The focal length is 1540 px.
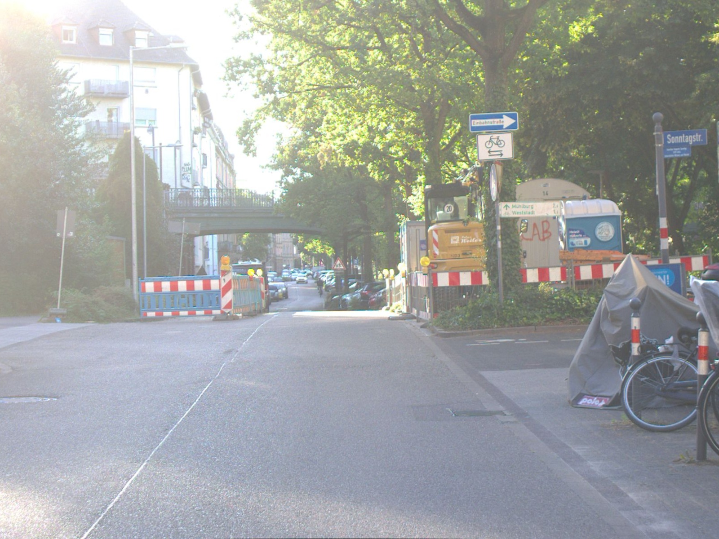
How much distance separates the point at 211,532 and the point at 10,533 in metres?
1.09

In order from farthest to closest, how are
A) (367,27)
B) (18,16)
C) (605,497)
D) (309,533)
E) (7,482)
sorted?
(18,16) → (367,27) → (7,482) → (605,497) → (309,533)

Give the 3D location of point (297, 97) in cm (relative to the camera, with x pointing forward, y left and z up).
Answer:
(4107, 167, 456)

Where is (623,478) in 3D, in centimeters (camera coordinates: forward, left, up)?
(1027, -176, -138)

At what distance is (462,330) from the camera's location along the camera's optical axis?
24994mm

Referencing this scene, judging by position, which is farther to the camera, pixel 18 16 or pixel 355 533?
pixel 18 16

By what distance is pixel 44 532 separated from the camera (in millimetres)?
8357

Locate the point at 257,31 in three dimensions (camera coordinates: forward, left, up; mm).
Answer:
(39297, 2604, 6057)

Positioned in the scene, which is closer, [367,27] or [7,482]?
[7,482]

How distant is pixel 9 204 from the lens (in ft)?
136

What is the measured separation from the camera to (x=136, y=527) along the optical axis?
845 cm

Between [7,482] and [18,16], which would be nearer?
[7,482]

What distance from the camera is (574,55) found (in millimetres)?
37406

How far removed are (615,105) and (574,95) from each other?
1355 millimetres

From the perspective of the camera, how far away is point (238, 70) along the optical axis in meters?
40.3

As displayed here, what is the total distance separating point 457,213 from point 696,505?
891 inches

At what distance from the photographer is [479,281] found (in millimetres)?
27849

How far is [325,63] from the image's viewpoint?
140ft

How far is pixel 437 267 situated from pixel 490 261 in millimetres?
1141

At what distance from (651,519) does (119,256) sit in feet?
149

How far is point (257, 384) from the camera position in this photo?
1724cm

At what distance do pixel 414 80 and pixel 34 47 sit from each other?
14593mm

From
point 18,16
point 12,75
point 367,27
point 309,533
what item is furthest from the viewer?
point 18,16
